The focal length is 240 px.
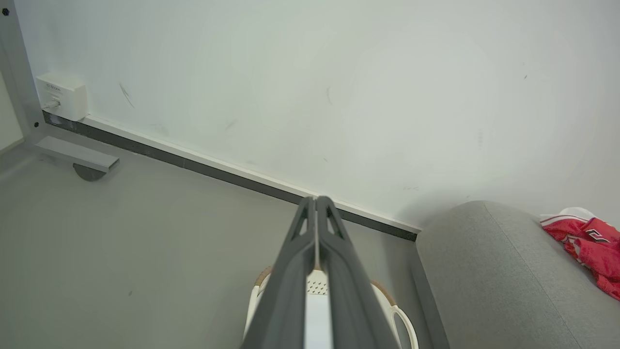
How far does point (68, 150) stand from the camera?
20.28 inches

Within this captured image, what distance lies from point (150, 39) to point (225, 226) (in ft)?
1.541

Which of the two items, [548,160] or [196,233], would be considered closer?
[196,233]

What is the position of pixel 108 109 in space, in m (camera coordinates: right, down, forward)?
(-0.535, -0.202, 0.608)

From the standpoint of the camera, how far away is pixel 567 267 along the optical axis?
449 millimetres

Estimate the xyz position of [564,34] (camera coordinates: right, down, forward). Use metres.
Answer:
(0.548, -0.326, 0.469)

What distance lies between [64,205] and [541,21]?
3.623 ft

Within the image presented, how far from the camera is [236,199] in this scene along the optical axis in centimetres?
71.3

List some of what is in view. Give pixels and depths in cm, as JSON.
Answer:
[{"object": "wall", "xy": [310, 73], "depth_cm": 54.4}]

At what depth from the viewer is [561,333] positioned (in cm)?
36.0

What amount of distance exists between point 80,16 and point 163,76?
198 mm

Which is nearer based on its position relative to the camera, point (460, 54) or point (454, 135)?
point (460, 54)

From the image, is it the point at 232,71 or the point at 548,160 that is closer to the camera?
the point at 232,71

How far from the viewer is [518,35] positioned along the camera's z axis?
0.478 meters

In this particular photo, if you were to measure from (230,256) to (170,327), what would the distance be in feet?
0.610

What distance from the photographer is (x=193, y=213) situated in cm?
62.1

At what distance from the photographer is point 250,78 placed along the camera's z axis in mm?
555

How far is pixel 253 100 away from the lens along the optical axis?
1.921 feet
